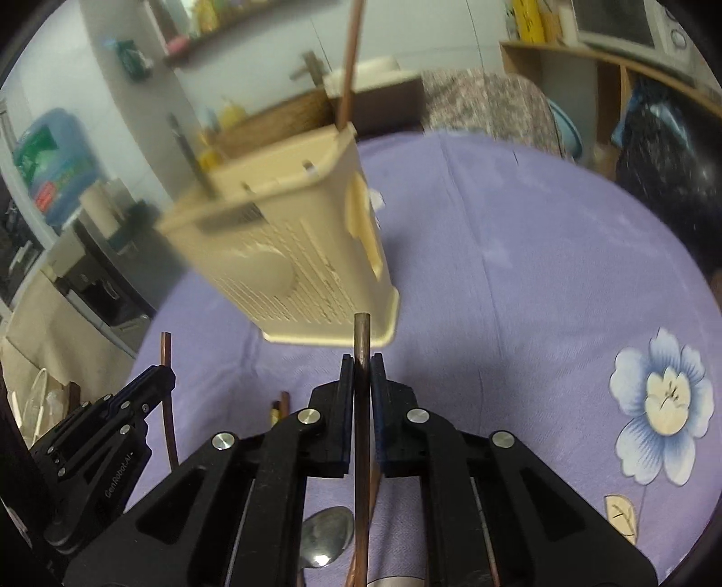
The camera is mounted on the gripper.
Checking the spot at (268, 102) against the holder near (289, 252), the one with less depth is the holder near (289, 252).
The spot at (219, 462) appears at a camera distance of 53 mm.
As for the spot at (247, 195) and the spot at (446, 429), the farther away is the spot at (247, 195).
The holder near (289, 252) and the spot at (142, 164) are 884 mm apart.
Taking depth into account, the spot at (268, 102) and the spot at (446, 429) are 1174 mm apart.
